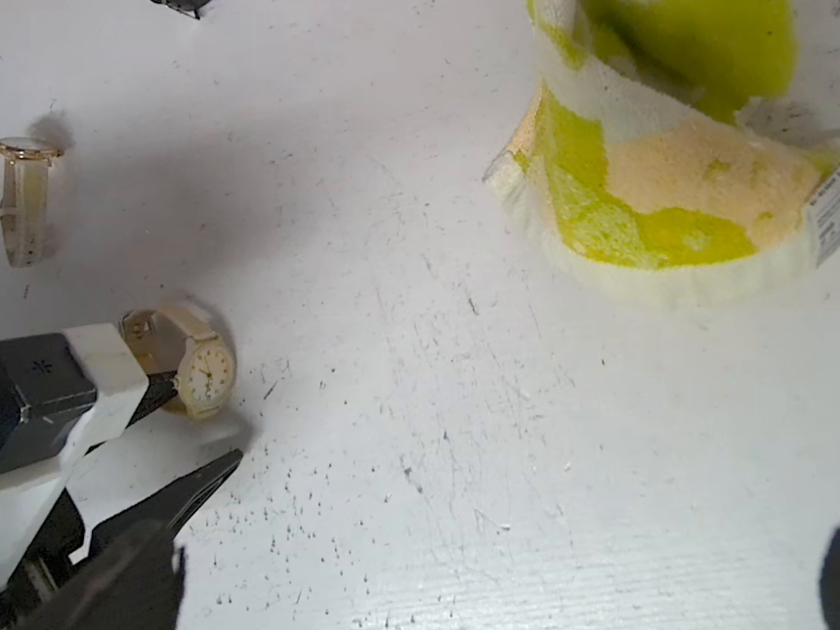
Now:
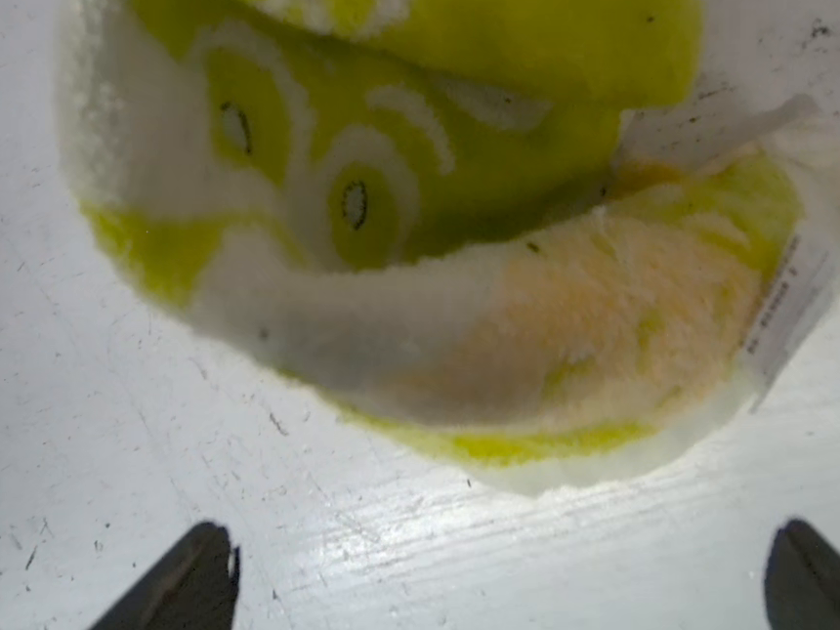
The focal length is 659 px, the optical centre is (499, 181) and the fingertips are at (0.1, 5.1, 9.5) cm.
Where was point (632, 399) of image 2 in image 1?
[745, 204]
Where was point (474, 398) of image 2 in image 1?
[672, 158]
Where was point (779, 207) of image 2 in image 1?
[835, 154]
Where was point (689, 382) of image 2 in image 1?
[776, 212]
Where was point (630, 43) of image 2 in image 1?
[757, 46]
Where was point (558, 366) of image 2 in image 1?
[714, 161]
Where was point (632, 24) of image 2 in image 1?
[760, 34]
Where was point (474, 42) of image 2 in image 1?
[683, 22]
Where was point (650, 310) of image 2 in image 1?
[759, 157]
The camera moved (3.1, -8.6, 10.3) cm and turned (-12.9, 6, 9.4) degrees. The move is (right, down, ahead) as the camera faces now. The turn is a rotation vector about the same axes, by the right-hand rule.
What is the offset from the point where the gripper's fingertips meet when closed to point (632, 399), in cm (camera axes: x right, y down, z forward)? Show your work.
Same point in image 1: (745, 204)
Lens distortion: small
With the camera's turn undone = (745, 204) rotated by (12.9, -6, -9.4) degrees = (662, 21)
Shift in y = 21 - 399 = -378 px
Pixels from centre = 21 - 181 = -160 px
Depth = (focal length * move down - pixels from centre * move ahead) / shift = (659 * (-8.6) - (-160) * 10.3) / (-378) = (-5667.4 - (-1648)) / (-378) = -4019.4 / (-378) = 10.6 cm
Right of the camera: about 2.1 cm
Down from the camera: about 3.3 cm
Offset = (right, down, depth) - fingertips = (2.1, 3.3, 10.6) - (0.1, 5.1, 9.5) = (2.0, -1.8, 1.1) cm
Between the fingers? no
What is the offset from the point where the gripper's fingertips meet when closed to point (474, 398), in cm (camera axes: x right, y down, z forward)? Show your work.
Same point in image 1: (672, 158)
Lens distortion: small
With the camera's turn undone = (672, 158) rotated by (12.9, -6, -9.4) degrees = (587, -15)
Shift in y = -15 - 398 = -413 px
Pixels from centre = -15 - 181 = -196 px
Depth = (focal length * move down - pixels from centre * move ahead) / shift = (659 * (-8.6) - (-196) * 10.3) / (-413) = (-5667.4 - (-2018.8)) / (-413) = -3648.6 / (-413) = 8.8 cm
Right of the camera: about -0.3 cm
Down from the camera: about 2.7 cm
Offset = (right, down, depth) - fingertips = (-0.3, 2.7, 8.8) - (0.1, 5.1, 9.5) = (-0.4, -2.4, -0.7) cm
Between the fingers? no
